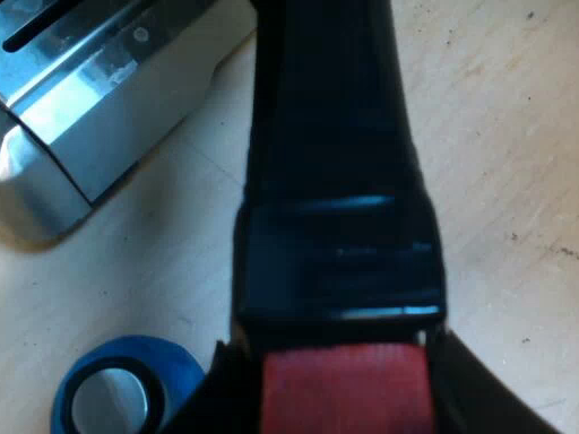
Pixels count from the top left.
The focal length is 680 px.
(1) Give me the range from the camera to the spot at pixel x=493, y=60. Answer in a sentence.
Solution: It's roughly 0.296 metres from the lens.
(2) Am I right that the blue tamper at x=118, y=402 is closer to the camera than the wooden table at x=553, y=154, or not?
Solution: yes
(3) Which is nearer in depth, the spot at pixel x=458, y=162 or the spot at pixel x=374, y=348? Answer in a sentence.
Solution: The spot at pixel x=374, y=348 is nearer the lens.
(4) Which of these is closer to the viewer: the spot at pixel x=452, y=180 or the spot at pixel x=89, y=399? Answer in a sentence.
Solution: It looks like the spot at pixel x=89, y=399 is nearer.
(5) Tell me how far into the scene the spot at pixel x=261, y=29 sits, measured from the camera. Tell me briefly.
Solution: Around 0.105 metres.
(6) Distance of the spot at pixel x=89, y=399 relative to the wooden table at x=553, y=154? Answer in a sentence.
Solution: I get 0.209 metres.
(7) What's the depth to the spot at pixel x=167, y=347? Tell me briefly.
Solution: 0.225 metres from the camera.
